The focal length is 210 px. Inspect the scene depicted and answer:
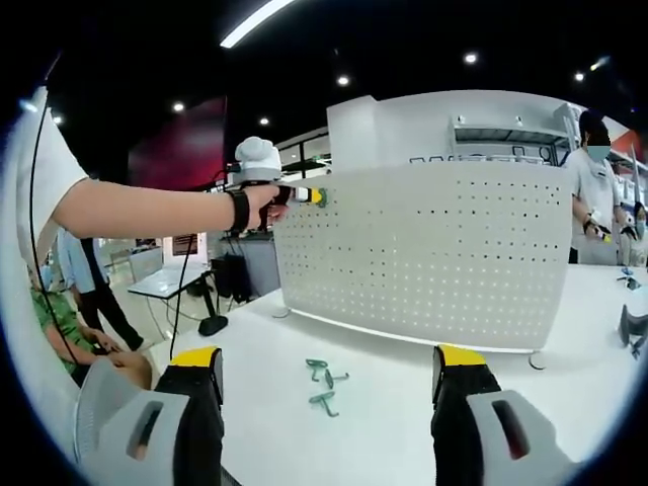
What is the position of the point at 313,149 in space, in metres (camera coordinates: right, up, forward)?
(-0.270, 1.943, 3.787)

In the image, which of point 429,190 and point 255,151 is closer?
point 255,151

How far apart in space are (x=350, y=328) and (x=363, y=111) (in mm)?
2812

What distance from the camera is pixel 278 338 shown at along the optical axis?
0.49 metres

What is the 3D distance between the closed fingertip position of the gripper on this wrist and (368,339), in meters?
0.37

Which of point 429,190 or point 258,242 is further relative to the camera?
point 258,242

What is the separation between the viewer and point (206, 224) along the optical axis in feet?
0.80

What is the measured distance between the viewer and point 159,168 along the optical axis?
2.021 feet

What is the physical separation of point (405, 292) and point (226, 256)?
2.58 metres

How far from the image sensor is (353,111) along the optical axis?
2.47 m

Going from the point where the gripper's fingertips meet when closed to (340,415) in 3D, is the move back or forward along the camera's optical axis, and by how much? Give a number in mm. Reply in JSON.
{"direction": "forward", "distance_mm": 130}

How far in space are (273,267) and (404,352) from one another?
2150 millimetres

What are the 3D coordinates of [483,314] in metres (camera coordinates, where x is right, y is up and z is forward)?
(0.302, -0.124, 0.321)

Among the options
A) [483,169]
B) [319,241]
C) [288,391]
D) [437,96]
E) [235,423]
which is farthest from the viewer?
[437,96]

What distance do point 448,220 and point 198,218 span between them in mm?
387

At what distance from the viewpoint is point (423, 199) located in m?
0.35

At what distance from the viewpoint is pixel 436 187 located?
332mm

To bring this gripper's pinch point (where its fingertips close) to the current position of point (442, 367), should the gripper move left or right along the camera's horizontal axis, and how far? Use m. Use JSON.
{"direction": "right", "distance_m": 0.041}

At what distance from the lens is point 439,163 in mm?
317

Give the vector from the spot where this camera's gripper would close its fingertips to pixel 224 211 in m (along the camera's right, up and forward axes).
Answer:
(-0.147, 0.107, 0.129)

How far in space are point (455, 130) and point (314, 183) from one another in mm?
2032

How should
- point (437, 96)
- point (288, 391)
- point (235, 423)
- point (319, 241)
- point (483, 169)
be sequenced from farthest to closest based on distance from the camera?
point (437, 96)
point (319, 241)
point (288, 391)
point (483, 169)
point (235, 423)

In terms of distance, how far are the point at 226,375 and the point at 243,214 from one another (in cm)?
32.8

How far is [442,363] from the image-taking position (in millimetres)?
79

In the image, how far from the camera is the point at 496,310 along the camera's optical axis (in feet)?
0.99

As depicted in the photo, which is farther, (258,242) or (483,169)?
(258,242)

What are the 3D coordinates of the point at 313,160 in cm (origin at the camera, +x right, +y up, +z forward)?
(-26.9, 172.4, 384.4)
